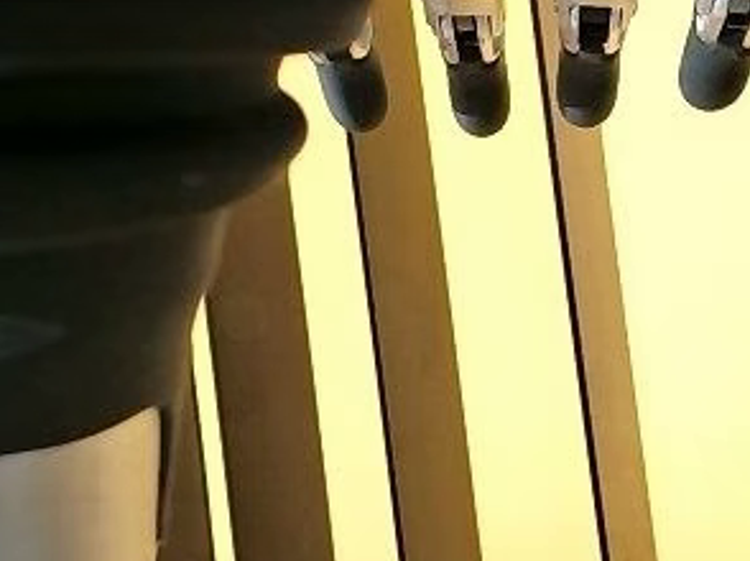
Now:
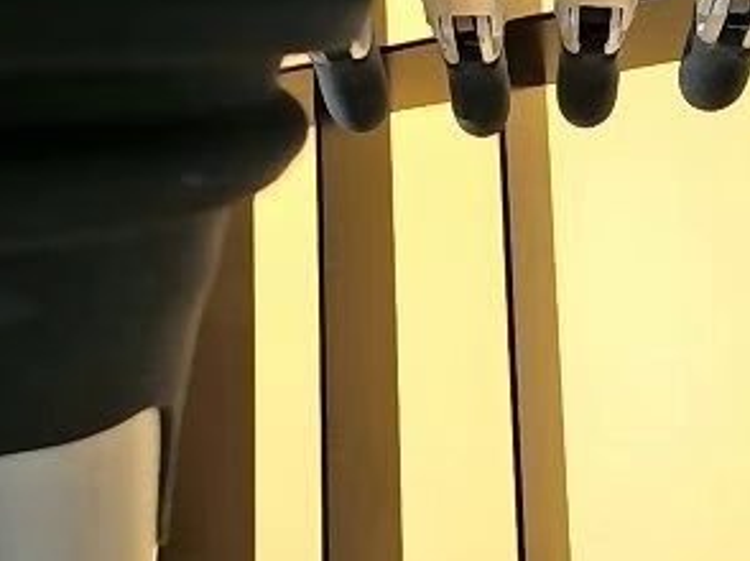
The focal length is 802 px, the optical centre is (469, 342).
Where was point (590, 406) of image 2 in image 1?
[648, 235]
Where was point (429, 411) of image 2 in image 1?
[479, 258]
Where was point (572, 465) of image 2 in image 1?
[633, 299]
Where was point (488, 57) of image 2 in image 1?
on the gripper
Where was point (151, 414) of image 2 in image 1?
on the gripper
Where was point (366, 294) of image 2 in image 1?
[401, 139]
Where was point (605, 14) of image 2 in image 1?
on the gripper
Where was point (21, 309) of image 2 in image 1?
on the gripper
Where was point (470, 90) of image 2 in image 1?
on the gripper
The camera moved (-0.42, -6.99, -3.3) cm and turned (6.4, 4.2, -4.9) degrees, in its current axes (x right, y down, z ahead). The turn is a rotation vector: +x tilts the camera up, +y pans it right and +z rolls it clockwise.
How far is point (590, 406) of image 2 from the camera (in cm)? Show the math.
Same point in image 1: (648, 235)
Lens distortion: small
With the camera's turn undone = (648, 235) rotated by (-6.4, -4.2, 4.9) degrees = (591, 339)
Disparity in y = 339 - 406 = -67 px
Pixels from centre = 339 - 342 = -3 px
Depth = (focal length * move down - pixels from centre * move ahead) / disparity = (802 * (-6.99) - (-3) * (-3.3)) / (-67) = (-5605.98 - 9.9) / (-67) = -5615.88 / (-67) = 83.8 cm
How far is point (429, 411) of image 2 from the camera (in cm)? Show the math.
Same point in image 1: (479, 258)
Lens distortion: small
With the camera's turn undone = (479, 258) rotated by (-6.4, -4.2, 4.9) degrees = (424, 346)
Disparity in y = 346 - 411 = -65 px
Pixels from centre = 346 - 342 = 4 px
Depth = (focal length * move down - pixels from centre * move ahead) / disparity = (802 * (-6.99) - 4 * (-3.3)) / (-65) = (-5605.98 - (-13.2)) / (-65) = -5592.78 / (-65) = 86.0 cm
